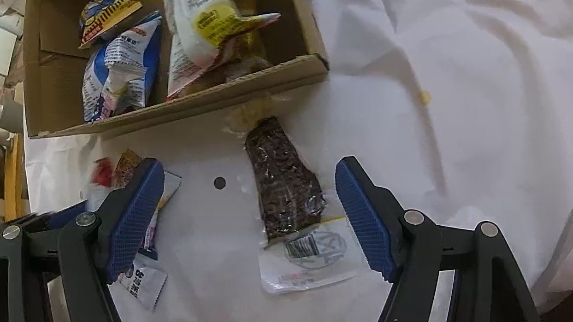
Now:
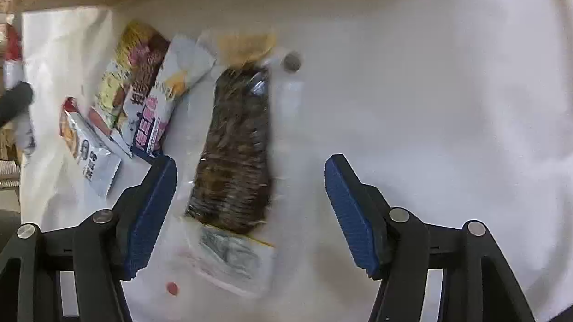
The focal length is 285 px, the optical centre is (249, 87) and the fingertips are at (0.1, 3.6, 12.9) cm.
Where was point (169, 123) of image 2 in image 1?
[156, 228]
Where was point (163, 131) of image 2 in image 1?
[153, 234]
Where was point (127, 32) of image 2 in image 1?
[122, 160]
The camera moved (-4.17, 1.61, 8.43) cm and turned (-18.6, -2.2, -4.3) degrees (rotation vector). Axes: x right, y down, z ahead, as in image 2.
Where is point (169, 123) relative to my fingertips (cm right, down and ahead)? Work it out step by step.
In image 1: (156, 228)
Lens distortion: too large to triangulate
Depth ≈ 18.2 cm
Right of the camera ≈ -5.3 cm
Down from the camera ≈ 2.4 cm
Offset = (right, down, depth) − fingertips = (-5.3, 2.4, 18.2) − (0.1, 3.6, 12.9) = (-5.4, -1.2, 5.3) cm
Between the fingers? no
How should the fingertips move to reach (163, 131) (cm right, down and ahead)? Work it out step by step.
In image 1: (153, 234)
Lens distortion: too large to triangulate
Depth ≈ 17.8 cm
Right of the camera ≈ -5.6 cm
Down from the camera ≈ 2.9 cm
Offset = (right, down, depth) − fingertips = (-5.6, 2.9, 17.8) − (0.1, 3.6, 12.9) = (-5.7, -0.7, 4.9) cm
Between the fingers? no
